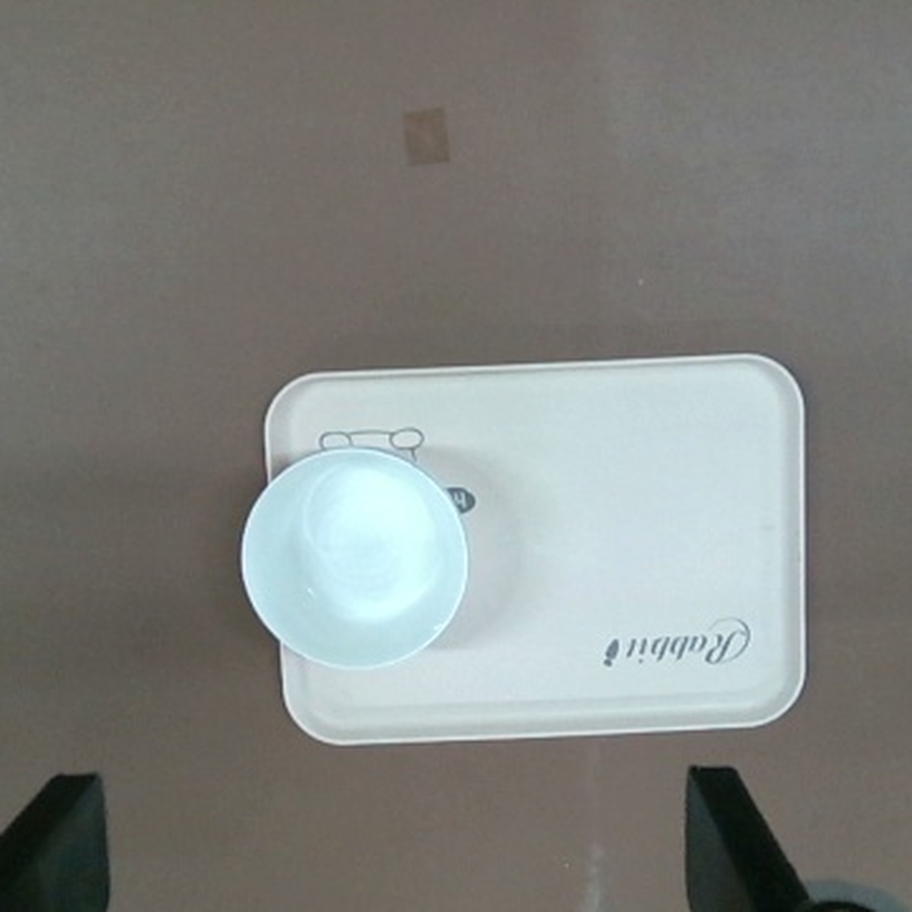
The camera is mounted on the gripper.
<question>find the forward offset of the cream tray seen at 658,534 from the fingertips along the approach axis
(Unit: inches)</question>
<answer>15.8 inches</answer>
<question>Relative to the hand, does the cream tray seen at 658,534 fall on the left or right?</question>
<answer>right</answer>
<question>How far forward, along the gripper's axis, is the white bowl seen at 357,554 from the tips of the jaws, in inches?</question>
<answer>15.3 inches</answer>
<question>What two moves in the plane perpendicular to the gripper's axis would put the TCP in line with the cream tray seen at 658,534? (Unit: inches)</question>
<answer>right by 4.8 inches, down by 1.6 inches</answer>
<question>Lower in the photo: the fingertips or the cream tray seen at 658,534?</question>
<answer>the fingertips</answer>
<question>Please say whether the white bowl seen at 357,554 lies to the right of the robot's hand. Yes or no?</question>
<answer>no</answer>
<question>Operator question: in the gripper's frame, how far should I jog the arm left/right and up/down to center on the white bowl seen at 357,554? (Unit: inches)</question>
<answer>left by 2.0 inches, down by 1.9 inches</answer>
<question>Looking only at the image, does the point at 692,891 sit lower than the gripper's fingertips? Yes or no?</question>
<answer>yes</answer>
